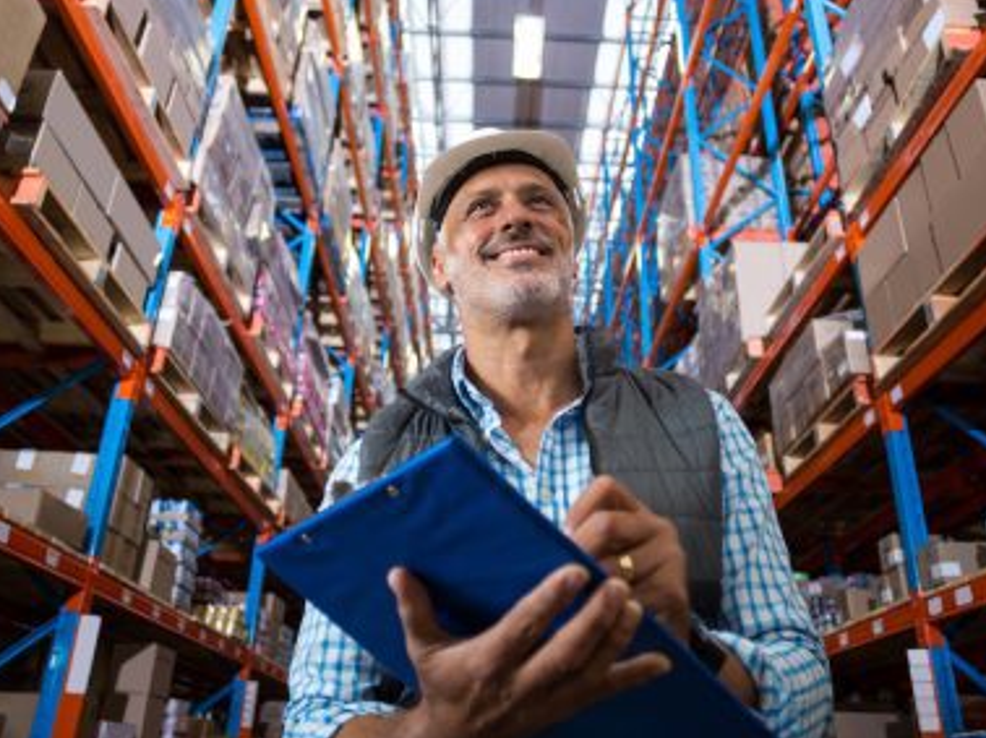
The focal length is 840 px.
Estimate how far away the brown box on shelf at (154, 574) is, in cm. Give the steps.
Endpoints: (160, 541), (147, 593)
Actual size ≈ 32.2 cm
Size in pixels = sqrt((160 - 147)^2 + (593 - 541)^2) = 54 px
Depth = focal length * actual size / size in pixels = 840 * 32.2 / 54 = 500.9 cm
